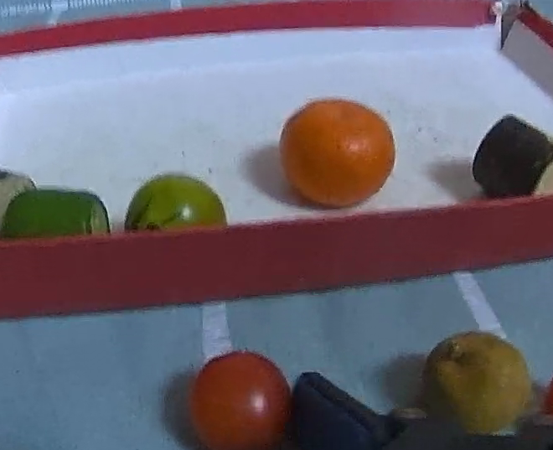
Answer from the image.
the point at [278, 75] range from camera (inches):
13.0
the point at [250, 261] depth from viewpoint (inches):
7.4
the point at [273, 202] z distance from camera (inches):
9.5
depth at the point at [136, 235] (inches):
6.8
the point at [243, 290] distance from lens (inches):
7.8
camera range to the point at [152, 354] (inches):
7.1
